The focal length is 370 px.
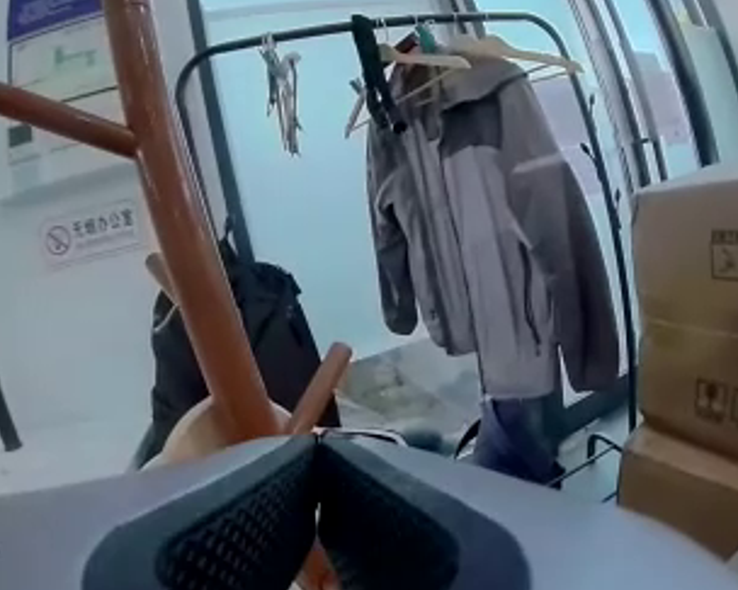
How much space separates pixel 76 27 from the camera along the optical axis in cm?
53.4

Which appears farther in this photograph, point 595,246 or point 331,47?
point 331,47

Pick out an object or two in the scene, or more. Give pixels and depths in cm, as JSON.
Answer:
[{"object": "coat rack", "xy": [154, 103], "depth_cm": 16.4}]

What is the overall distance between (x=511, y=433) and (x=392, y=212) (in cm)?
82.9

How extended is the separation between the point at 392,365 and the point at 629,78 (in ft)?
5.69

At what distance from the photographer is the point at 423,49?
0.65m

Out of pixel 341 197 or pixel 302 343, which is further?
pixel 341 197

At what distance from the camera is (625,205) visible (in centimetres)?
147.4

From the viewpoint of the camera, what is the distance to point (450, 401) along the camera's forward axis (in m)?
1.45

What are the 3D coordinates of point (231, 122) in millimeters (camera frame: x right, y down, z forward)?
(-371, -469, 883)

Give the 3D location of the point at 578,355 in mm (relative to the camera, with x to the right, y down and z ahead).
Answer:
(427, 129, 709)

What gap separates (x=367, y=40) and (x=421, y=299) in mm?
649

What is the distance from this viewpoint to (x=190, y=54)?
64.2 centimetres

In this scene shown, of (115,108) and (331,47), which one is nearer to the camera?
(115,108)

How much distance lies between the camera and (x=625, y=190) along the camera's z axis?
1.46m

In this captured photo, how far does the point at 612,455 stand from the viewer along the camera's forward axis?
4.272 ft

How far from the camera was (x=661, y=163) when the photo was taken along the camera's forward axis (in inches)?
59.10

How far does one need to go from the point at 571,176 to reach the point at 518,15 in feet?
1.83
